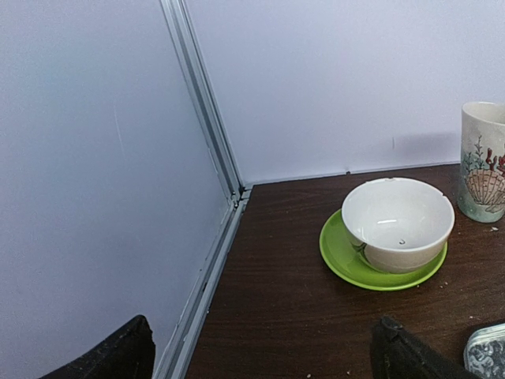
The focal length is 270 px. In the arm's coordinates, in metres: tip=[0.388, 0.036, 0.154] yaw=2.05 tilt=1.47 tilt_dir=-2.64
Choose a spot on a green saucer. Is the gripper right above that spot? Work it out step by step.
Green saucer: pixel (341, 258)
Going straight down, the gripper lands: below the picture
Gap right in the picture ≈ 0.061 m
Gap up in the picture ≈ 0.153 m
Picture right, in the arm's axes = (cos(yaw), sin(yaw)) = (cos(2.05), sin(2.05)) = (-0.461, 0.887)
Picture up, in the arm's axes = (-sin(yaw), cos(yaw)) = (-0.887, -0.461)
Move = gap right × picture right + gap up × picture up = 0.061 × (-0.461, 0.887) + 0.153 × (-0.887, -0.461) = (-0.164, -0.016) m
Target = tip + move = (0.388, 0.036) + (-0.164, -0.016) = (0.224, 0.020) m
Length of the move = √((-0.164)² + (-0.016)²) = 0.165 m
Lined up (within 0.02 m)? 0.165 ≥ 0.02, so no
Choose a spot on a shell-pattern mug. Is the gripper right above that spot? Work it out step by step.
Shell-pattern mug: pixel (481, 185)
Going straight down, the gripper lands: below the picture
Gap right in the picture ≈ 0.254 m
Gap up in the picture ≈ 0.163 m
Picture right, in the arm's axes = (cos(yaw), sin(yaw)) = (cos(2.05), sin(2.05)) = (-0.461, 0.887)
Picture up, in the arm's axes = (-sin(yaw), cos(yaw)) = (-0.887, -0.461)
Move = gap right × picture right + gap up × picture up = 0.254 × (-0.461, 0.887) + 0.163 × (-0.887, -0.461) = (-0.262, 0.150) m
Target = tip + move = (0.388, 0.036) + (-0.262, 0.150) = (0.126, 0.186) m
Length of the move = √((-0.262)² + 0.150²) = 0.302 m
Lined up (within 0.02 m)? 0.302 ≥ 0.02, so no
